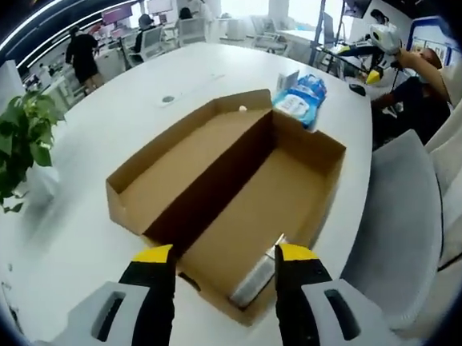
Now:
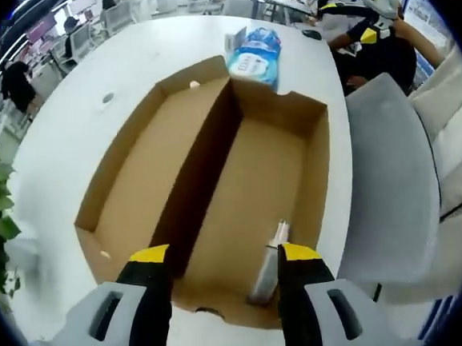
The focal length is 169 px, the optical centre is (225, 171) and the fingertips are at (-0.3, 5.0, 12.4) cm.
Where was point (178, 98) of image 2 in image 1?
[227, 117]
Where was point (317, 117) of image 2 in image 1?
[336, 157]
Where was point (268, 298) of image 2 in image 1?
[246, 302]
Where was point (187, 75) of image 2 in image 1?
[238, 100]
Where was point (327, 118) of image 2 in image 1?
[343, 158]
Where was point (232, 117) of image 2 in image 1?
[264, 145]
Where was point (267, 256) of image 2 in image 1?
[259, 263]
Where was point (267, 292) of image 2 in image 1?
[249, 295]
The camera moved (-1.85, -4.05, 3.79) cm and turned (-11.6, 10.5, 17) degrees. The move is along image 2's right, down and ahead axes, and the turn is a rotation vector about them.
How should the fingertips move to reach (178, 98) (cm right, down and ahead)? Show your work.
Match in image 1: (227, 117)
Lens distortion: too large to triangulate
Estimated depth ~ 27.1 cm
Right of the camera ~ -8.2 cm
Down from the camera ~ -13.0 cm
From the fingertips = (right, down, depth) - fingertips = (-8.2, -13.0, 27.1) - (-0.3, 5.0, 12.4) = (-7.9, -18.0, 14.7) cm
Between the fingers? no
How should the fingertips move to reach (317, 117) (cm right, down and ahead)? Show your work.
Match in image 1: (336, 157)
Lens distortion: too large to triangulate
Estimated depth ~ 22.6 cm
Right of the camera ~ 14.3 cm
Down from the camera ~ -8.6 cm
From the fingertips = (right, down, depth) - fingertips = (14.3, -8.6, 22.6) - (-0.3, 5.0, 12.4) = (14.6, -13.6, 10.2) cm
Between the fingers? no
